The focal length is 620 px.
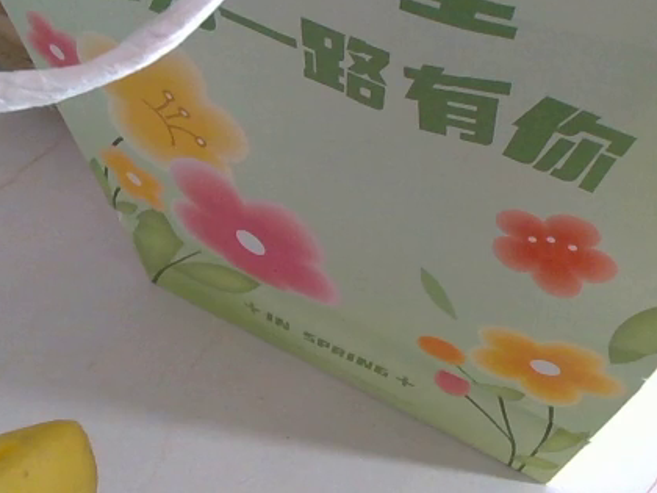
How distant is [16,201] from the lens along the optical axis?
34.8cm

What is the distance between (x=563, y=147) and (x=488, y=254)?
0.143 ft

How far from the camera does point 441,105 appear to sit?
11.9 centimetres

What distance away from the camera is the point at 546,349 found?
17.2cm

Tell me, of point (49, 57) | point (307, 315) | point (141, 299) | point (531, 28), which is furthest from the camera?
point (141, 299)

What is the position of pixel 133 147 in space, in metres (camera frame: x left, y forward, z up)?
(0.064, 0.206, 0.033)

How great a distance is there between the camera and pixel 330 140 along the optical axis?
14.6 centimetres

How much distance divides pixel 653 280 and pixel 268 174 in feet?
0.34

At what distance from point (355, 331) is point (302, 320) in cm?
2.8

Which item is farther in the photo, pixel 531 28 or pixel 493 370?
pixel 493 370

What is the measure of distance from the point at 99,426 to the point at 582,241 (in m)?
0.23

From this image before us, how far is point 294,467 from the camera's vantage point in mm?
262

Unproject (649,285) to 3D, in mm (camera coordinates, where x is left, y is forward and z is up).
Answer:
(-70, 130, -9)

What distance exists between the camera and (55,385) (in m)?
0.29

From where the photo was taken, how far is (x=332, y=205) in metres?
0.17

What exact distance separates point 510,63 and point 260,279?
152 mm

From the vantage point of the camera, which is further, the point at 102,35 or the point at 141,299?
the point at 141,299

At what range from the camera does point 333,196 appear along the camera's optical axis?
0.17m

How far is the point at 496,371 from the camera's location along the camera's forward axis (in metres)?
0.20

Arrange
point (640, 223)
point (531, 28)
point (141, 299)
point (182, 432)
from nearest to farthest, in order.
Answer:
point (531, 28), point (640, 223), point (182, 432), point (141, 299)

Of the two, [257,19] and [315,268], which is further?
[315,268]

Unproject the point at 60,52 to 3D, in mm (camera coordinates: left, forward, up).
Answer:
(75, 174, 54)
